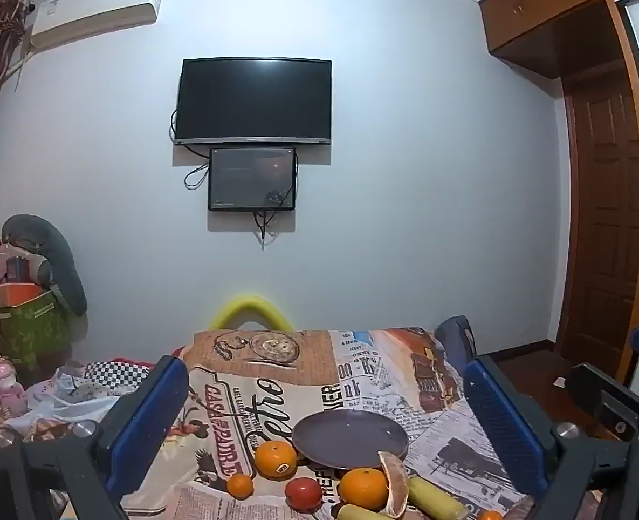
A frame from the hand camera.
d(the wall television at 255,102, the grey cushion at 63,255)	1.18 meters.
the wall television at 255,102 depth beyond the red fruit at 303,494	1.04 meters.
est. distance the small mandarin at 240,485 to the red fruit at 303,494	0.09 meters.
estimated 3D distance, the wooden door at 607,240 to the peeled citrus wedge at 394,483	2.12 meters.
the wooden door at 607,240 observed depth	1.51 meters.
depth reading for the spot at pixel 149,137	1.39 meters.
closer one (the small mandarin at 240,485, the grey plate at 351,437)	The small mandarin.
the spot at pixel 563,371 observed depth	1.67 meters.
